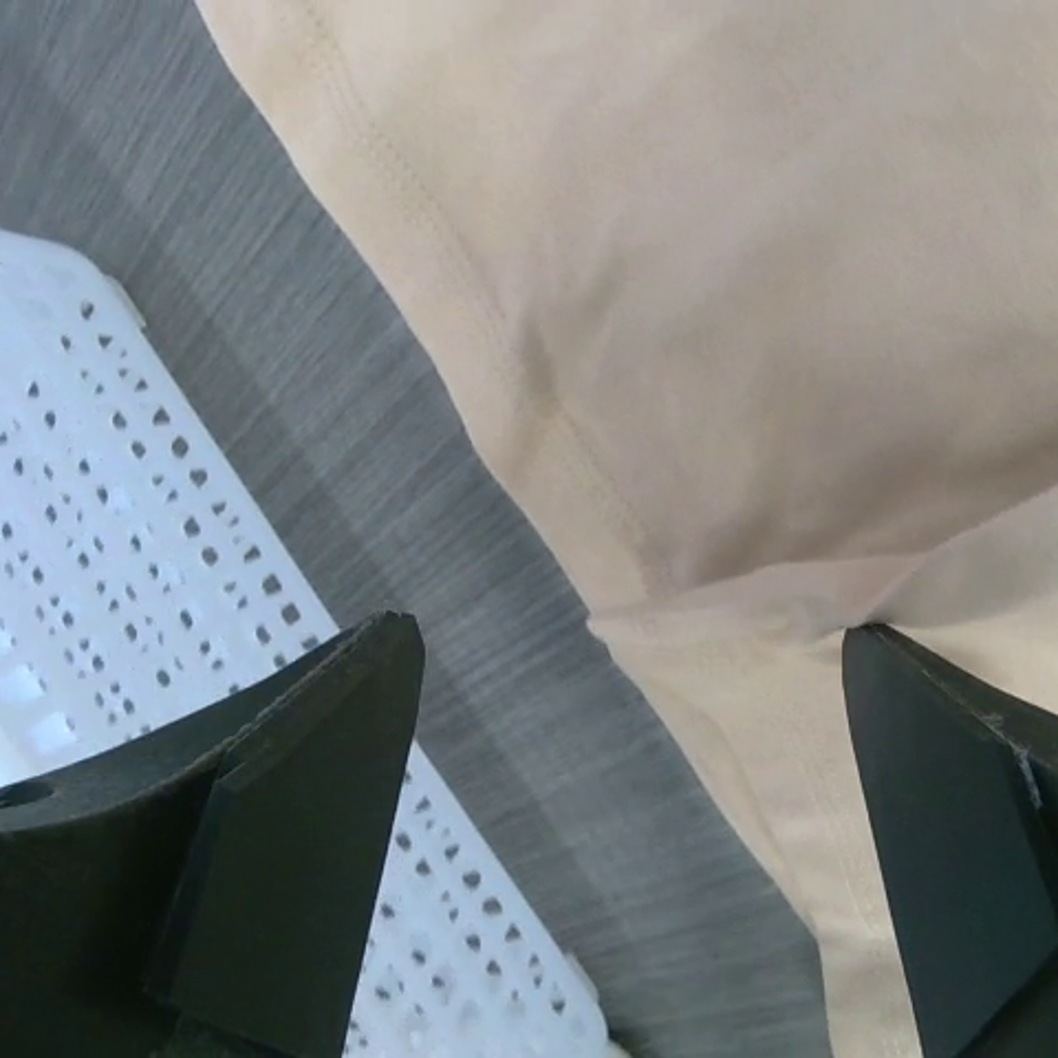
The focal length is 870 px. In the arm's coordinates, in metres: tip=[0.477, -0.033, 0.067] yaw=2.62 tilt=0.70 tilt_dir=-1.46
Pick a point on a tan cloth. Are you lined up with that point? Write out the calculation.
Tan cloth: at (920, 314)
Where the gripper would land if lowered vertically: (727, 557)
Offset right in the image: about 0.035 m
Offset up in the image: about 0.054 m
Image right, in the arm's axes = (cos(yaw), sin(yaw)) = (cos(2.62), sin(2.62)) = (-0.867, 0.498)
Image up, in the arm's axes = (-sin(yaw), cos(yaw)) = (-0.498, -0.867)
Move = offset right * image right + offset up * image up = 0.035 * (-0.867, 0.498) + 0.054 * (-0.498, -0.867) = (-0.057, -0.029) m
Goal = tip + move = (0.477, -0.033) + (-0.057, -0.029) = (0.420, -0.062) m
Distance to move = sqrt((-0.057)^2 + (-0.029)^2) = 0.064 m
Lined up (within 0.02 m)? 0.064 >= 0.02, so no
